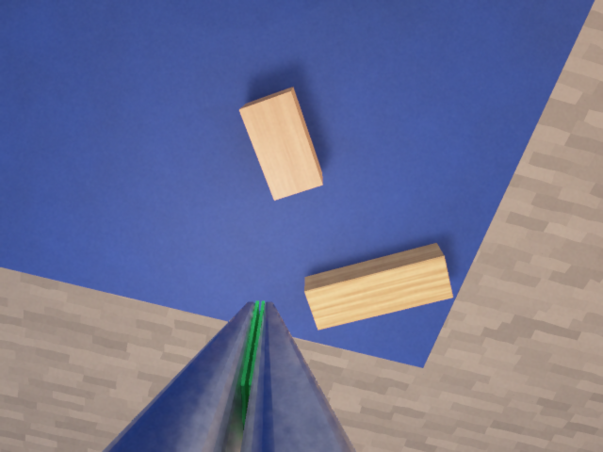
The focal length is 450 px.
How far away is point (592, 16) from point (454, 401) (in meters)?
1.208

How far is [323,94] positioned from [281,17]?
68 millimetres

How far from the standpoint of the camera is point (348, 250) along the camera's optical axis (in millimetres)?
432

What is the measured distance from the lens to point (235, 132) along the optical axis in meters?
0.392

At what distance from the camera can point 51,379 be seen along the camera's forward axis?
5.120ft

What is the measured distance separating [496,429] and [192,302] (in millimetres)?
1518

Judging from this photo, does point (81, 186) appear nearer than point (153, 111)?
No

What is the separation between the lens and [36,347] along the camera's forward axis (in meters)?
1.508

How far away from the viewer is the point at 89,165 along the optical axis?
0.407 m

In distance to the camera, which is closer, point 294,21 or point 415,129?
point 294,21

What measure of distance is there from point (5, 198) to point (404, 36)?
38.6 centimetres

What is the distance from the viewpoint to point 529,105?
1.233 ft

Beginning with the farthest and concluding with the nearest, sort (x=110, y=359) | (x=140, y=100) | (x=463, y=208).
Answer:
(x=110, y=359)
(x=463, y=208)
(x=140, y=100)

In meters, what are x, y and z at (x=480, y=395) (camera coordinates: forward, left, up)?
(1.528, -0.605, -0.573)

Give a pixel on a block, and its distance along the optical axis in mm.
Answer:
[282,143], 359 mm

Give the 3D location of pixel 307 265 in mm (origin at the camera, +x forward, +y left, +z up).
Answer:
(439, -6, -38)

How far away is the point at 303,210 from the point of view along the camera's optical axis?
16.44 inches

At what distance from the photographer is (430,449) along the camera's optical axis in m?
1.631
